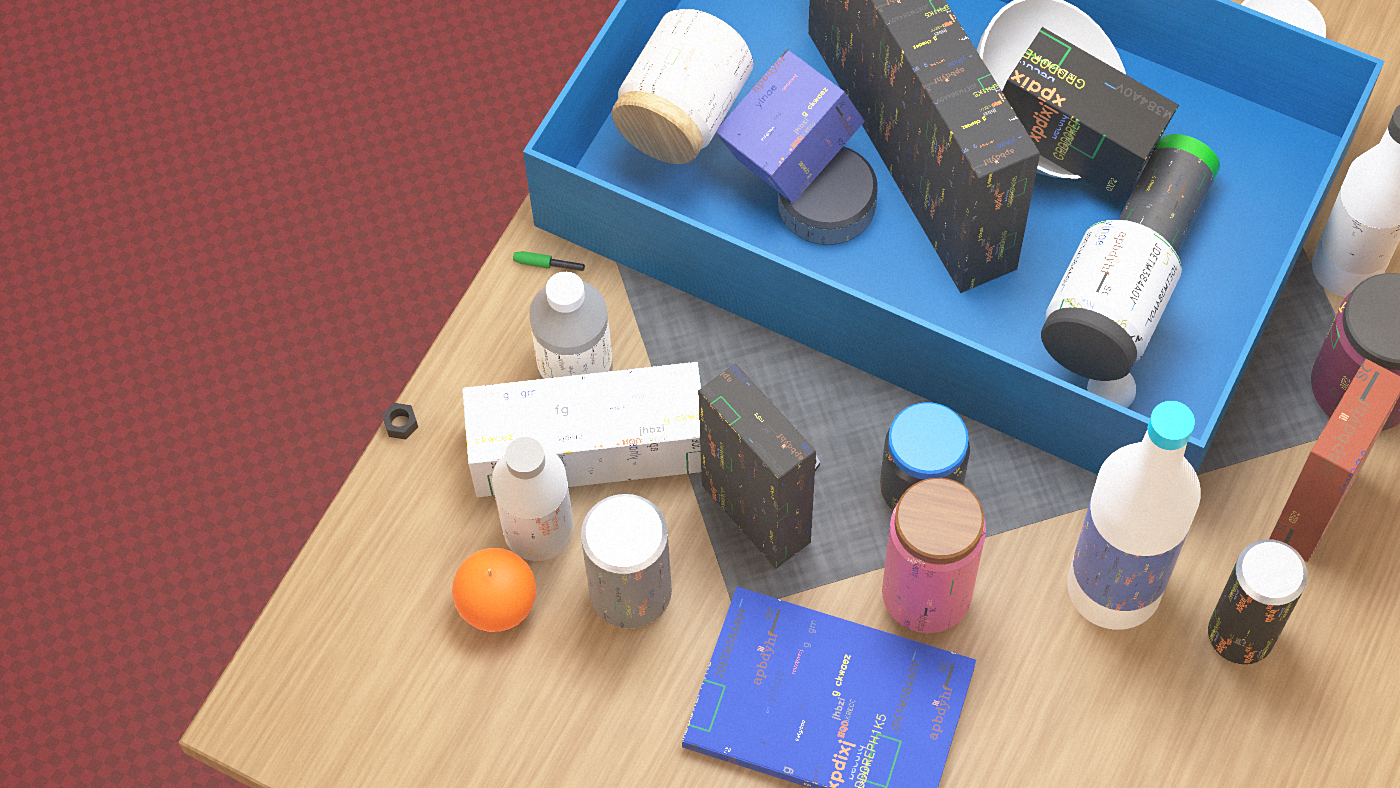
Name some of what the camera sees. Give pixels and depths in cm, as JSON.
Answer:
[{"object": "bottle", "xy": [1136, 524], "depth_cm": 178.1}, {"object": "jar", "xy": [682, 86], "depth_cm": 201.1}]

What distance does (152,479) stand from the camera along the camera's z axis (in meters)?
2.81

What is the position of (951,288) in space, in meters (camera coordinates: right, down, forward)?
(0.214, -0.090, 2.090)

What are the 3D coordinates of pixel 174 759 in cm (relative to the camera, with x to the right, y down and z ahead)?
(-56.9, 39.6, 266.0)

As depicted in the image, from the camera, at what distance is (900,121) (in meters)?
2.05

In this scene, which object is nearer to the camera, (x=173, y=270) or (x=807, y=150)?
(x=807, y=150)

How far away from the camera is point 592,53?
206.4 cm

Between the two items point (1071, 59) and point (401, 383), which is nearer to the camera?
point (1071, 59)

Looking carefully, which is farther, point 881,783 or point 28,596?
point 28,596

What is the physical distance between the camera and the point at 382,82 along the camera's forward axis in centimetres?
305.1

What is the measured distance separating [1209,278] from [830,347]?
33.2 centimetres

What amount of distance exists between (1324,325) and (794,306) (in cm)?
45.2

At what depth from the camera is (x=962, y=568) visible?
1.84 m

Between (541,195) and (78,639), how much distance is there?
963 mm

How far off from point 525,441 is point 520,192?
113.5 centimetres

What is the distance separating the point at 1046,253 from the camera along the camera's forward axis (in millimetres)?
2104

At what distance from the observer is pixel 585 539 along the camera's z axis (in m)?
1.86

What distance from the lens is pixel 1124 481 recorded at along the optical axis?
177.1 cm
